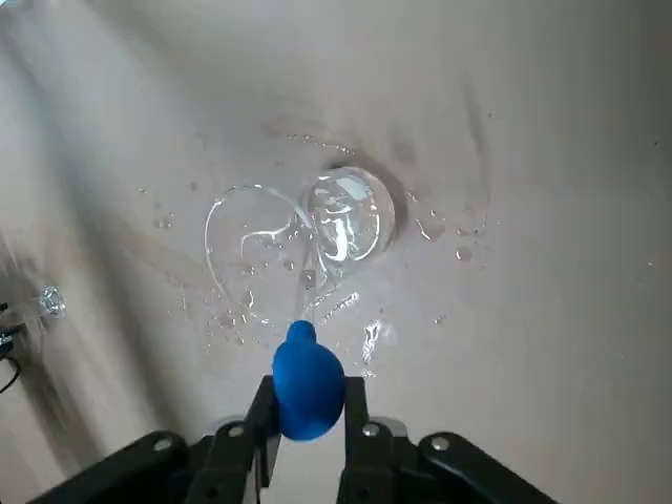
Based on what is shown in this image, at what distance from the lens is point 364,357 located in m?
0.386

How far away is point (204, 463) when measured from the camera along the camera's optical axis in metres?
0.094

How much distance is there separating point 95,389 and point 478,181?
2.312ft

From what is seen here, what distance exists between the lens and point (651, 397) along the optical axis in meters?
0.277

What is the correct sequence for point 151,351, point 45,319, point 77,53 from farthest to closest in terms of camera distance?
point 45,319 > point 151,351 > point 77,53

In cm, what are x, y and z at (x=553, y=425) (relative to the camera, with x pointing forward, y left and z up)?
(31.6, -17.0, -13.5)

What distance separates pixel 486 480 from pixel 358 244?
27.2 centimetres

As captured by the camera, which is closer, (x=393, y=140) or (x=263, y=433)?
(x=263, y=433)

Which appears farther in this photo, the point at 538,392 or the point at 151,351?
the point at 151,351

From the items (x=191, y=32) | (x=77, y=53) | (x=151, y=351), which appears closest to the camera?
(x=191, y=32)

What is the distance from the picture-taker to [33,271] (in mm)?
671

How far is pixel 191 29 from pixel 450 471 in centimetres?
41.6

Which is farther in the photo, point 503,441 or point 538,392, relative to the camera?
point 503,441

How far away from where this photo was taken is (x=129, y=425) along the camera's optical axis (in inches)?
26.04

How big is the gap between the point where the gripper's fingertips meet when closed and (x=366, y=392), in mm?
258

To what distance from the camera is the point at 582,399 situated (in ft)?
0.983

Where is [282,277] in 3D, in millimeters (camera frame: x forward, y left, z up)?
(407, 54, -24)

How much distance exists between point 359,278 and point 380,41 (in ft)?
0.624

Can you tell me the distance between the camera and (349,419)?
0.384 feet

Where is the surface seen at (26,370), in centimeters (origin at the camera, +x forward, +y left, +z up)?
(80.8, 62.2, -23.3)

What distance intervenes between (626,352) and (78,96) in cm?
60.7

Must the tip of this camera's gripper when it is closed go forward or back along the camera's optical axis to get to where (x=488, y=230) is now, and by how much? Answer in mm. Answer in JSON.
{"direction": "forward", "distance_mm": 141}

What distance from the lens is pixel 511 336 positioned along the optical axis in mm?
311

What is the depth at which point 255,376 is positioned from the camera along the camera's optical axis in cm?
47.1

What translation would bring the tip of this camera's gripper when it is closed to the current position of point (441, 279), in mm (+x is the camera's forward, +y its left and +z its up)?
(170, -92, 34)

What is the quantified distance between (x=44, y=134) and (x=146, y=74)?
0.764ft

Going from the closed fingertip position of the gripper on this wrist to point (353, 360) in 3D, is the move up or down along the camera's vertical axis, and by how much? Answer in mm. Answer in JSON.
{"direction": "down", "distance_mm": 49}
